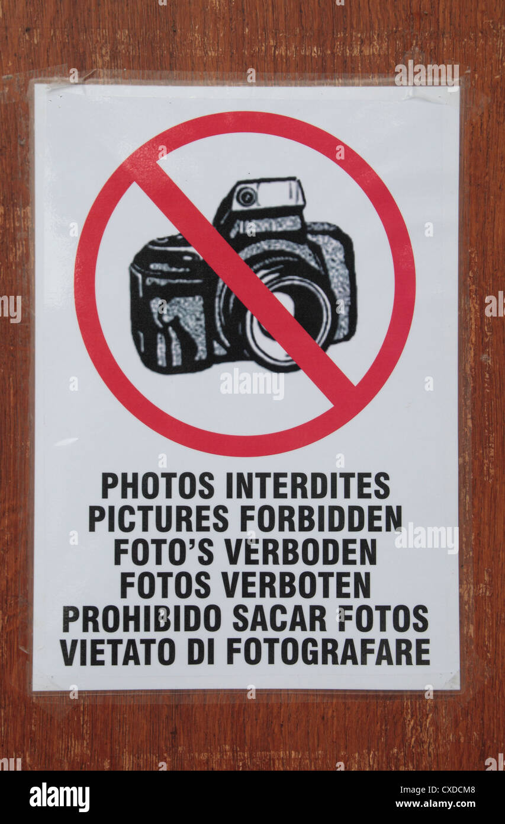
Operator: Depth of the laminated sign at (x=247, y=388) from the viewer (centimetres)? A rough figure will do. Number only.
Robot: 37
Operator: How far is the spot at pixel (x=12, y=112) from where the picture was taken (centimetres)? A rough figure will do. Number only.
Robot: 37
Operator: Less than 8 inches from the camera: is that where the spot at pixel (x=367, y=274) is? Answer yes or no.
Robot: no
